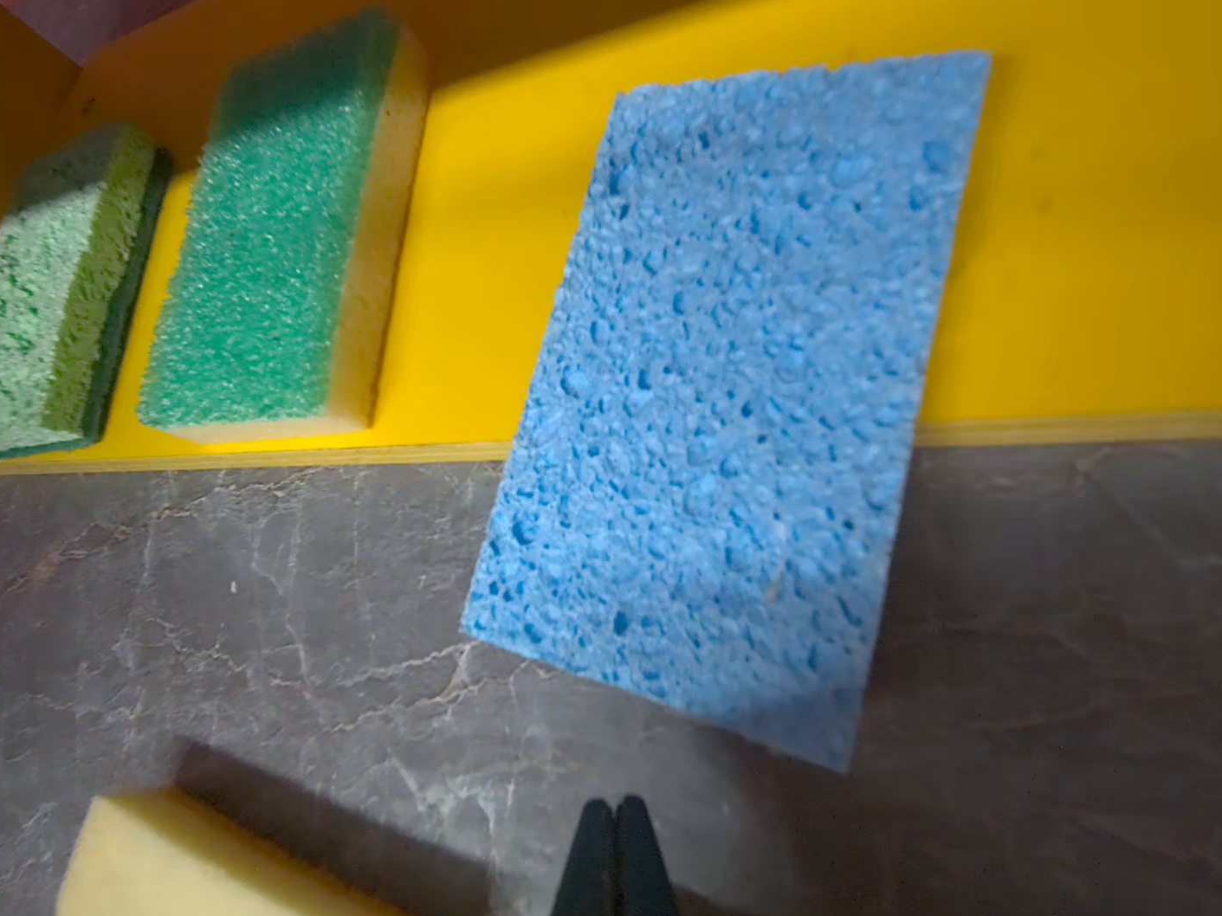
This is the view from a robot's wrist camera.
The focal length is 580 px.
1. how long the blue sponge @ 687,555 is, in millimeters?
116 millimetres.
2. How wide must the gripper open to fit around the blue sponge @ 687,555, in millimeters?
72 millimetres.
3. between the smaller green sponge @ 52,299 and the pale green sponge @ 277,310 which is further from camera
The smaller green sponge.
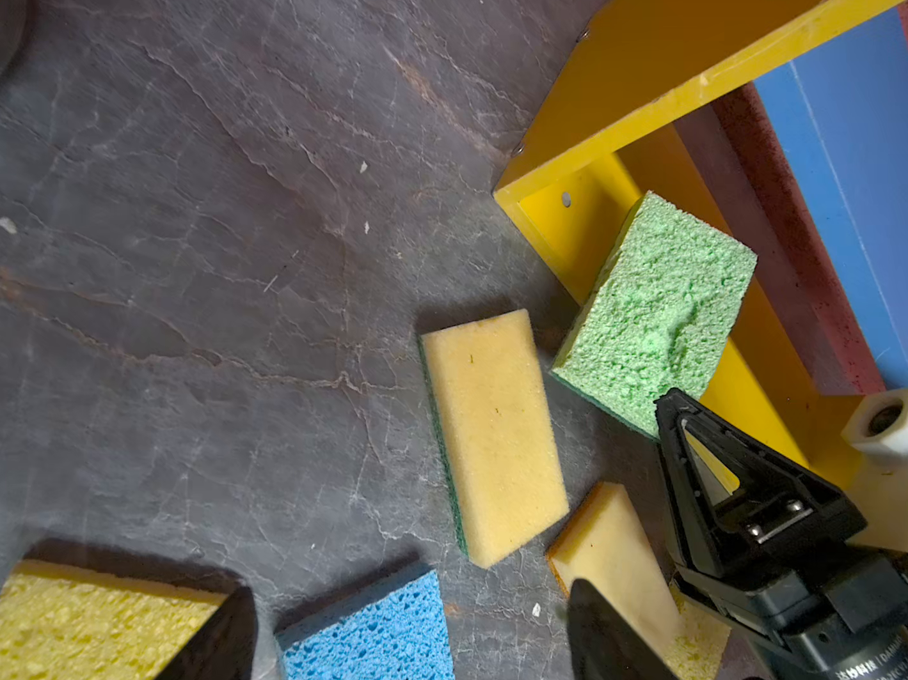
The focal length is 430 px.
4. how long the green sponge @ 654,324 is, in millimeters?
115 millimetres.
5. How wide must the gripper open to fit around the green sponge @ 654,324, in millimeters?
75 millimetres.
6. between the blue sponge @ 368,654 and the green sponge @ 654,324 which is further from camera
The green sponge.
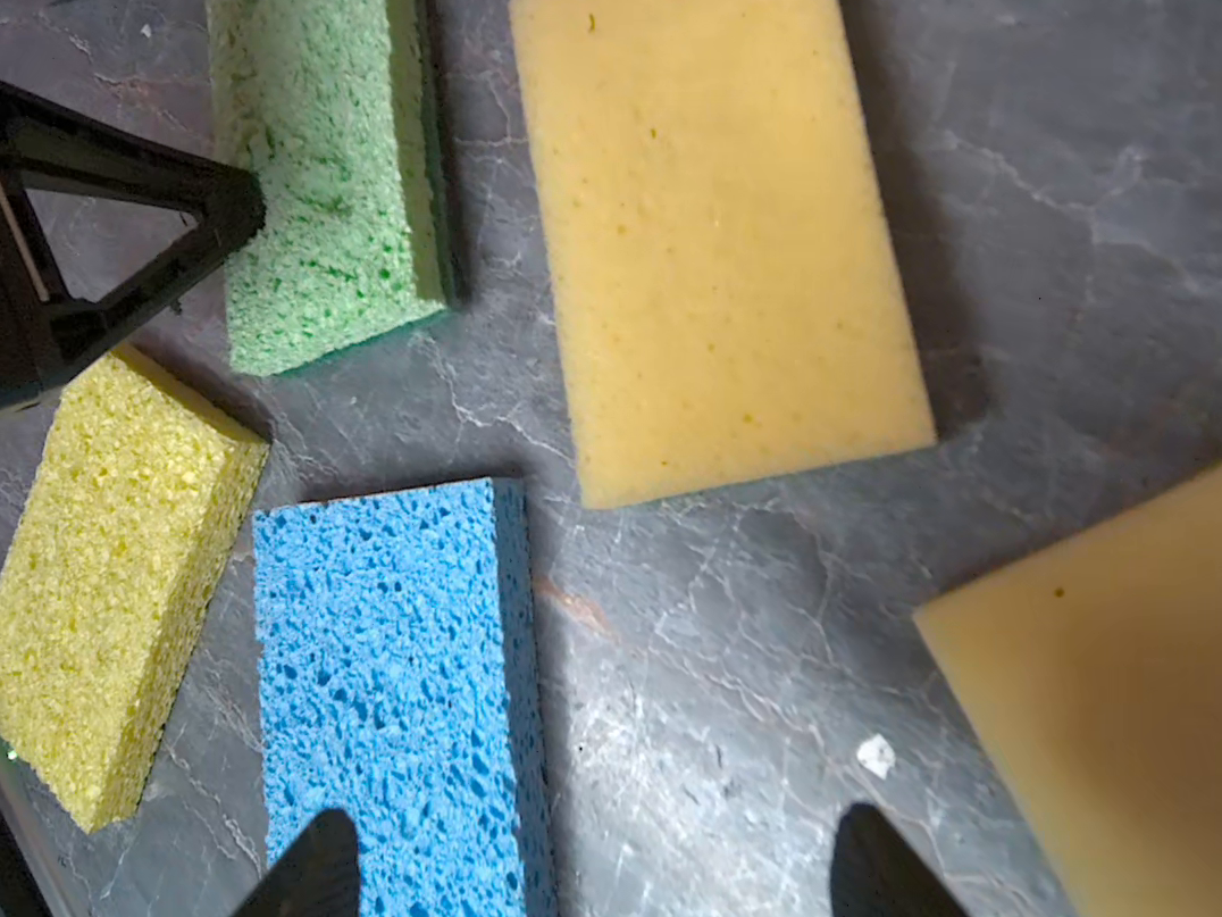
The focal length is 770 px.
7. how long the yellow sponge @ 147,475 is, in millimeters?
122 millimetres.
